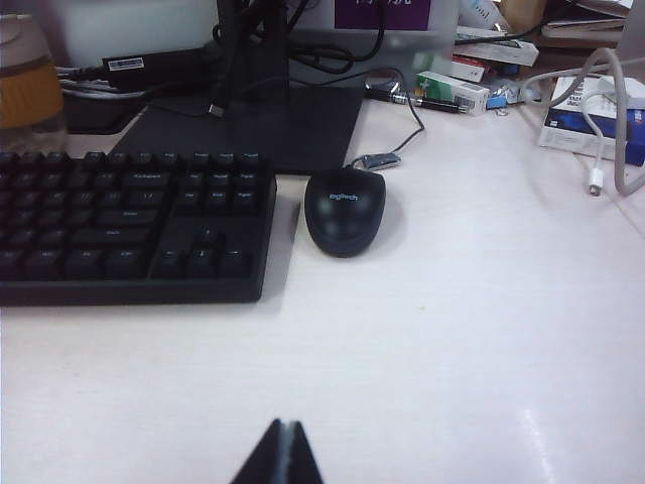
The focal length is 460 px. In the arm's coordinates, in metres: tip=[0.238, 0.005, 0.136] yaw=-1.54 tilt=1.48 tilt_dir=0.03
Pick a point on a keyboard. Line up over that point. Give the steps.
Keyboard: pixel (125, 227)
Where the gripper would land: below the picture
Offset right in the picture ≈ -0.129 m
Offset up in the picture ≈ 0.197 m
Picture right, in the arm's axes = (cos(yaw), sin(yaw)) = (cos(-1.54), sin(-1.54)) = (0.031, -1.000)
Picture up, in the arm's axes = (-sin(yaw), cos(yaw)) = (1.000, 0.031)
Move = offset right * picture right + offset up * picture up = -0.129 * (0.031, -1.000) + 0.197 * (1.000, 0.031) = (0.193, 0.135) m
Goal = tip + move = (0.238, 0.005) + (0.193, 0.135) = (0.431, 0.140) m
Length of the move = sqrt(0.193^2 + 0.135^2) = 0.236 m
Lined up before the move (within 0.02 m)? 0.236 >= 0.02, so no
